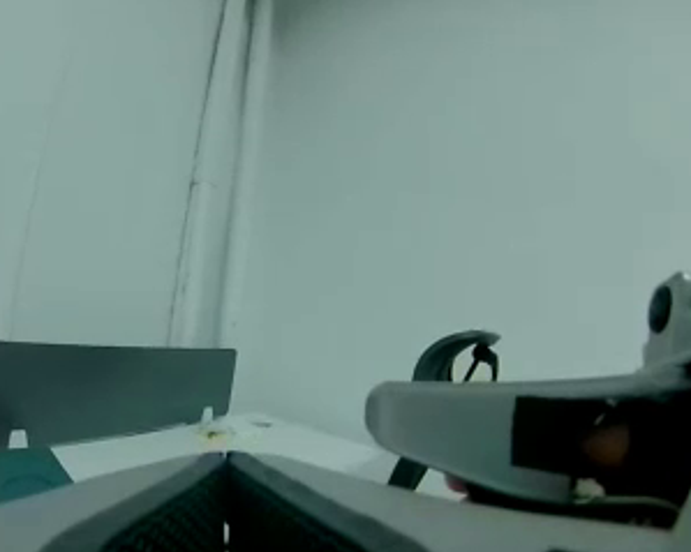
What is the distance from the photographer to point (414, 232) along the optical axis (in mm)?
1250

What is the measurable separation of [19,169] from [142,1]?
0.760m

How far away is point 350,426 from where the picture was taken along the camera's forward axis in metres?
1.209

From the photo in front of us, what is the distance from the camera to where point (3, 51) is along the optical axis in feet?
1.563

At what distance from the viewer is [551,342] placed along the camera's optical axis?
3.515 feet

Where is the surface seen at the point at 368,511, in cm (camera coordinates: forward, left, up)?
(7.1, -0.8, -5.2)

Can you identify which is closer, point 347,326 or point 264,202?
point 347,326

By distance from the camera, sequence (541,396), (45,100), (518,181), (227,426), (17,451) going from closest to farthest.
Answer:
1. (541,396)
2. (17,451)
3. (45,100)
4. (227,426)
5. (518,181)

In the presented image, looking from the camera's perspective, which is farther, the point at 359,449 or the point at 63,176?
the point at 359,449

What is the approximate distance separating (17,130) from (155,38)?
0.622 m

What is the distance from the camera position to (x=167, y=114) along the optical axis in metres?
0.992

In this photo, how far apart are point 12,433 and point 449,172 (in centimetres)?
146.7

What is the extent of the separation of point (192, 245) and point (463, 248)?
88.5cm

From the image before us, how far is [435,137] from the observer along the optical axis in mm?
1274

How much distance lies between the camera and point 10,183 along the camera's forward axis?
0.535 m

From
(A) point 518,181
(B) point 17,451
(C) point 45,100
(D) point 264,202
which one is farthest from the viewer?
(D) point 264,202

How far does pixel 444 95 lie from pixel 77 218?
1.316 meters

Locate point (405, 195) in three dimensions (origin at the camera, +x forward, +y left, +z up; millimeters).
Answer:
(1280, -219, 286)

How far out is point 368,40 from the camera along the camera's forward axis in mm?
1419

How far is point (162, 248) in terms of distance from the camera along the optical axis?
39.02 inches

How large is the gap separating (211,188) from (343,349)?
2.414ft

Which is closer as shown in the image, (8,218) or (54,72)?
(8,218)

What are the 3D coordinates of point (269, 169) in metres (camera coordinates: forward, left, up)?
(1.463, 0.314, 0.466)
